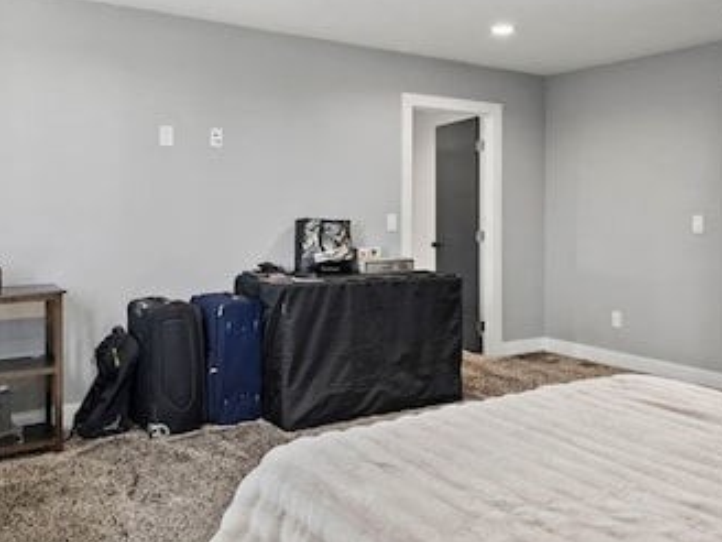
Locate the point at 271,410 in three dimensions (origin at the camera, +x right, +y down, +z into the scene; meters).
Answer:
(-0.49, 0.78, 4.08)

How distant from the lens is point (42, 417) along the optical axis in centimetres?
398

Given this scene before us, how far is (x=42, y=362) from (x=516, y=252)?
3.65m

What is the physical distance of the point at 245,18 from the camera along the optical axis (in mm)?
4277

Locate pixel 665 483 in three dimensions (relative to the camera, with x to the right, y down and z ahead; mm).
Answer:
(647, 446, 1463)

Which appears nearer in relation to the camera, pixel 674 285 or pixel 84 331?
pixel 84 331

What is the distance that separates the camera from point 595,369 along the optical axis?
5.33 metres

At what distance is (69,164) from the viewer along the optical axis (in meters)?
4.01

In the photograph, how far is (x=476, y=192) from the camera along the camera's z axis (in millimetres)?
5791

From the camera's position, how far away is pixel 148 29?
4166mm

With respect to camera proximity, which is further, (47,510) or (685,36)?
(685,36)

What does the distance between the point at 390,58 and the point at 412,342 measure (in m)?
2.16

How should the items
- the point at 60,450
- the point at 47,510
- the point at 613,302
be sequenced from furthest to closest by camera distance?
the point at 613,302 > the point at 60,450 > the point at 47,510

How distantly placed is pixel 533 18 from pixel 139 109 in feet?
8.01

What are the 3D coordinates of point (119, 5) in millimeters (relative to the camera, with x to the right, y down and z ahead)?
(-1393, -1551, 4054)

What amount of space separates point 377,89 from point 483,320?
82.4 inches

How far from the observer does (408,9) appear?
13.1 ft

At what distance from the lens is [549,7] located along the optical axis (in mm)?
3862

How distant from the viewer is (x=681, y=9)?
3.82m

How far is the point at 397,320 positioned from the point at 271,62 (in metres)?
1.90

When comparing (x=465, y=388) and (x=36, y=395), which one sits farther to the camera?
(x=465, y=388)

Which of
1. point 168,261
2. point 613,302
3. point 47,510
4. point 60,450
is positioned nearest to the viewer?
point 47,510

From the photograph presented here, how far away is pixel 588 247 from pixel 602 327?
2.14ft
